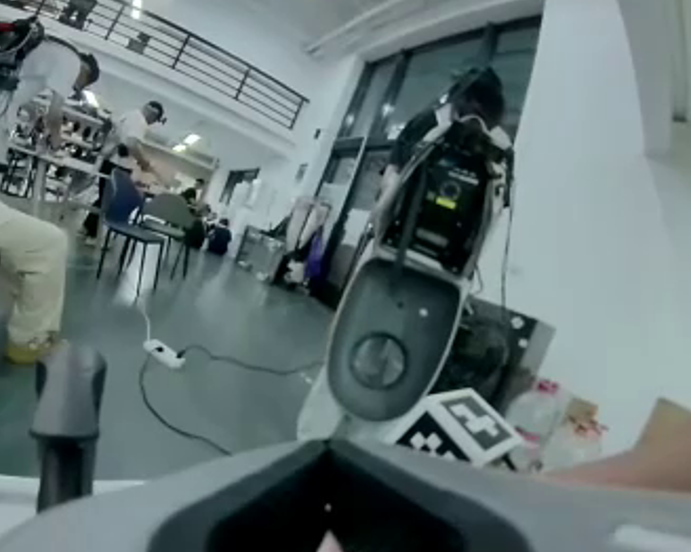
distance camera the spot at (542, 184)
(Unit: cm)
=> 254.6 cm
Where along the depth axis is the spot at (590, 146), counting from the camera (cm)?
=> 226.7 cm
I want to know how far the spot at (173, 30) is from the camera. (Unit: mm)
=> 4278 mm
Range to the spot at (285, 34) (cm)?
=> 534.6 cm
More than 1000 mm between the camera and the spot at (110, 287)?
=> Yes
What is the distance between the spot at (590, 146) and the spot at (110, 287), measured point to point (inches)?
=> 155.2 in
